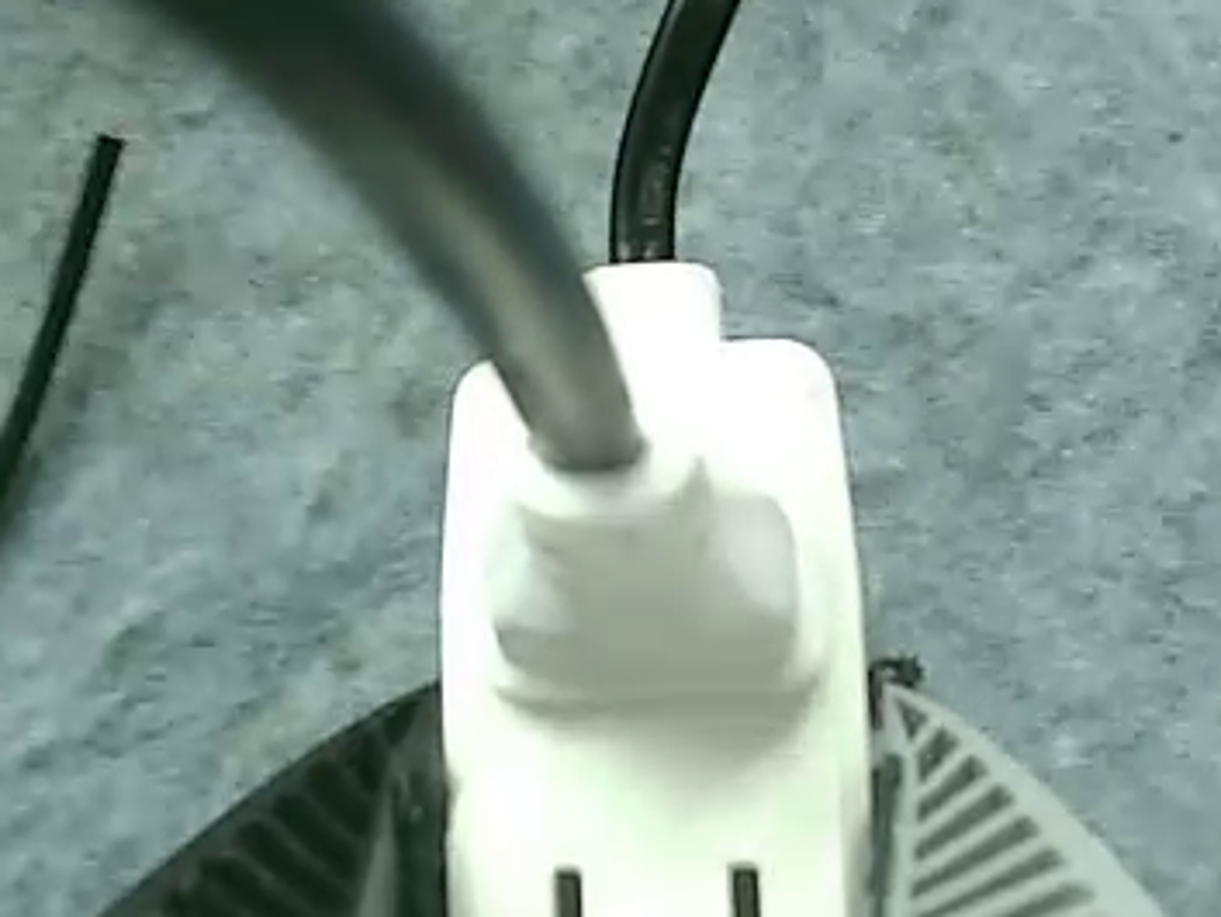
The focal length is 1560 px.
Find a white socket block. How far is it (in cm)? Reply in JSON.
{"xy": [648, 628], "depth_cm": 9.9}
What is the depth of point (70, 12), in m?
0.196
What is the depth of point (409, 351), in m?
0.187
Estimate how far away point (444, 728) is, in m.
0.114
